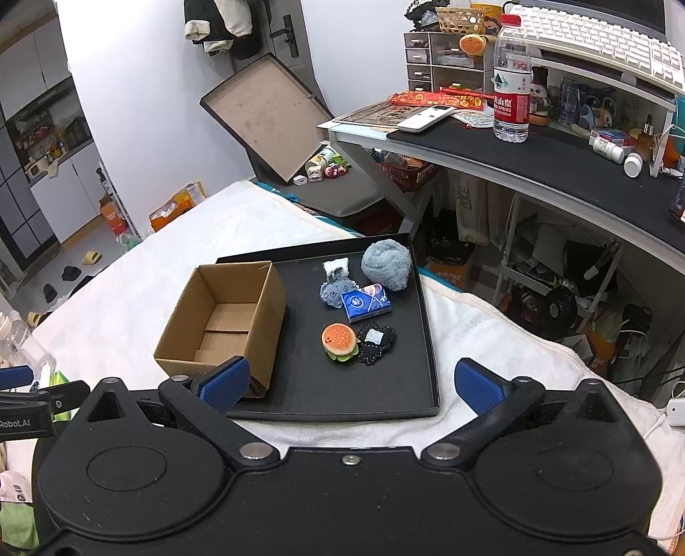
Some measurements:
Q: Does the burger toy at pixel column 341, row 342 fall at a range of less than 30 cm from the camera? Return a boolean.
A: False
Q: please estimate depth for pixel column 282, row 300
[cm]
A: 51.1 cm
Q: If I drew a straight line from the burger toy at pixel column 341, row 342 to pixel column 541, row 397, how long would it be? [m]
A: 0.384 m
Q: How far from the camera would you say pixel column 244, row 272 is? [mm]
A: 510 mm
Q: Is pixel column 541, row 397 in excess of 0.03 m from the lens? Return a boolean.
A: True
